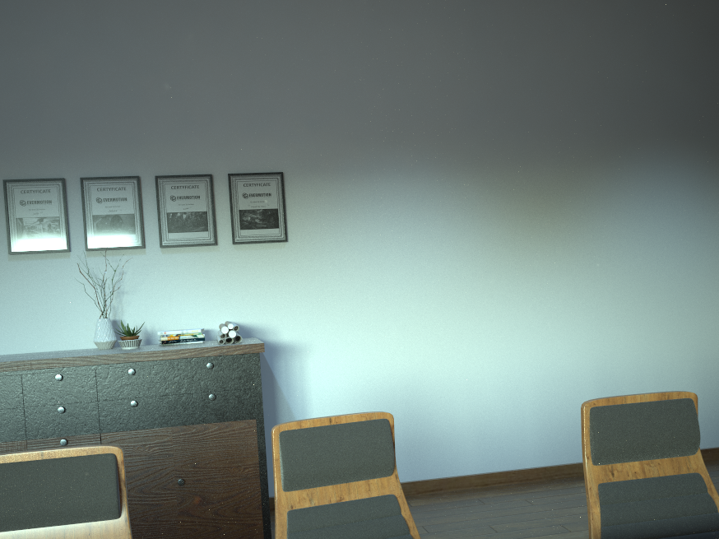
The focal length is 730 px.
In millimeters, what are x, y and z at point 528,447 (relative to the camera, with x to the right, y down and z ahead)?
(1273, 1338, 5445)

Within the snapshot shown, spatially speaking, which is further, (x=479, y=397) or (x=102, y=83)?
(x=479, y=397)

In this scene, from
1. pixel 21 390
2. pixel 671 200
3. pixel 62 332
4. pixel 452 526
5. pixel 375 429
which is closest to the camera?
pixel 375 429

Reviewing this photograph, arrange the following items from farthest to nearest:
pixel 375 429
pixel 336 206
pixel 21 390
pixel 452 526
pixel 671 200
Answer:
pixel 671 200 > pixel 336 206 > pixel 452 526 > pixel 21 390 > pixel 375 429

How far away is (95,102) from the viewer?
490cm

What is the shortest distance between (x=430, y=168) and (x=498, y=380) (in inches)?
64.7

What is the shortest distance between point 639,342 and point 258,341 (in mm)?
3027

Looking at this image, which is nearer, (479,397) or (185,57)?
(185,57)

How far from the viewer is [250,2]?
515 centimetres

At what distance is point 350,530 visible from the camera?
2.15m

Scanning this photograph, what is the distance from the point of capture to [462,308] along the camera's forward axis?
538cm

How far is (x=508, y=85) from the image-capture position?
5.53 meters

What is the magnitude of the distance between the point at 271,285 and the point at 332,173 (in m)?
0.91

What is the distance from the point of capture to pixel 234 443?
4267mm

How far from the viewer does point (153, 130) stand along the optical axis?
497 cm

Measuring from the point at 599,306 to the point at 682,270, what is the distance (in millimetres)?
760

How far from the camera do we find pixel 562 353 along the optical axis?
553 centimetres

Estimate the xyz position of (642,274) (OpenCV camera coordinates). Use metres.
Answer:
(2.18, 0.04, 5.70)

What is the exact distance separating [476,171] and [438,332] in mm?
1220

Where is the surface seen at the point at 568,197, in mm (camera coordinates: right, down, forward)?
(1579, -542, 5596)

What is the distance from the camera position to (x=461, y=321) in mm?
5375

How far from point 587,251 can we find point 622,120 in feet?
3.41

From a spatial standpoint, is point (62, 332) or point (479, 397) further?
point (479, 397)
